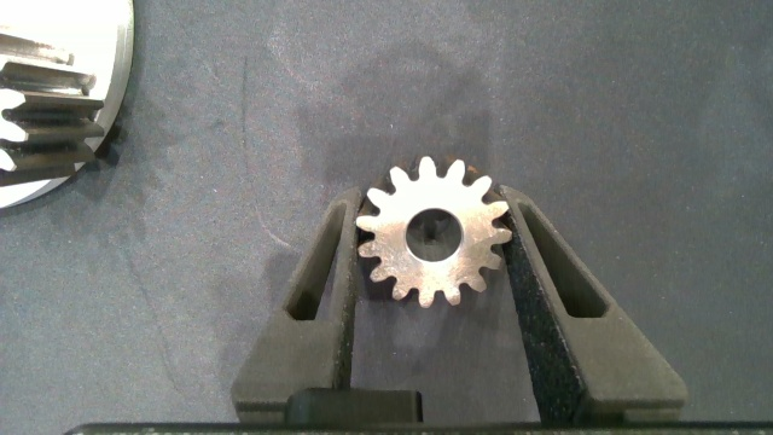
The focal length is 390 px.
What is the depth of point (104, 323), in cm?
14.3
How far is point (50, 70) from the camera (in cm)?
10.5
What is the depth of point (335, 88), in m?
0.121
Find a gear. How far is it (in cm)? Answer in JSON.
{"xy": [433, 228], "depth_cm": 12.5}
